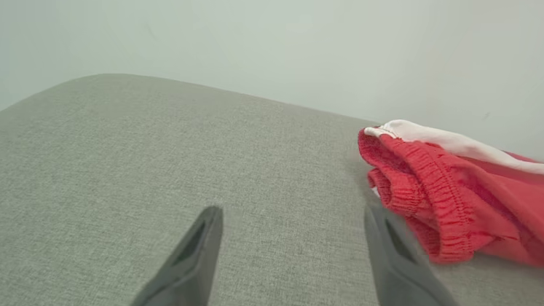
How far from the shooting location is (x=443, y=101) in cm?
61.6

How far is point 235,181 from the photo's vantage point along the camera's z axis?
0.283m

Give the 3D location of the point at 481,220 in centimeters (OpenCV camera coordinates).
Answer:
(13.8, 4.3, 21.7)

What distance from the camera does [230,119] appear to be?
1.288 ft

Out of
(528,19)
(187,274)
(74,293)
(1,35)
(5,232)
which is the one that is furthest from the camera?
(1,35)

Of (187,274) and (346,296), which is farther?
(346,296)

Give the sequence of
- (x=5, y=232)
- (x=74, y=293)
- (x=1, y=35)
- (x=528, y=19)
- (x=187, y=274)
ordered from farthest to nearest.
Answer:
(x=1, y=35) > (x=528, y=19) > (x=5, y=232) > (x=74, y=293) > (x=187, y=274)

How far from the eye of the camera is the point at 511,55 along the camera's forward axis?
22.42 inches

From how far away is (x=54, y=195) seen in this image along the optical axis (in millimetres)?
252

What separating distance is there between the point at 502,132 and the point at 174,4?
24.07 inches

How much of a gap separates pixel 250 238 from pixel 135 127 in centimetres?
18.3

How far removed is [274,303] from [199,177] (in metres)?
0.128

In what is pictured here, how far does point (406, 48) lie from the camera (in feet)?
1.949

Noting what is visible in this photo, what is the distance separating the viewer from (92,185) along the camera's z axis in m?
0.263

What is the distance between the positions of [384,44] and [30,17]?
2.030 ft

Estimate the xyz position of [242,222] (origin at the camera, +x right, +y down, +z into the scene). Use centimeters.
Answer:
(-2.0, 4.9, 24.3)

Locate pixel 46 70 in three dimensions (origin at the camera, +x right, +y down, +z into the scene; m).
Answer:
(-0.428, -0.156, 0.704)

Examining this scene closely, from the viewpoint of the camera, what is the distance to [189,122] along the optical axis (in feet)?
1.220

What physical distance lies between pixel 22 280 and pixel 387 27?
1.905 ft

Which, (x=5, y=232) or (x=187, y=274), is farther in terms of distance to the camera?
(x=5, y=232)

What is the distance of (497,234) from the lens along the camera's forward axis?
0.218m

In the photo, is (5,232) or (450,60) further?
(450,60)

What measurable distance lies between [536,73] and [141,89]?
61.2 cm
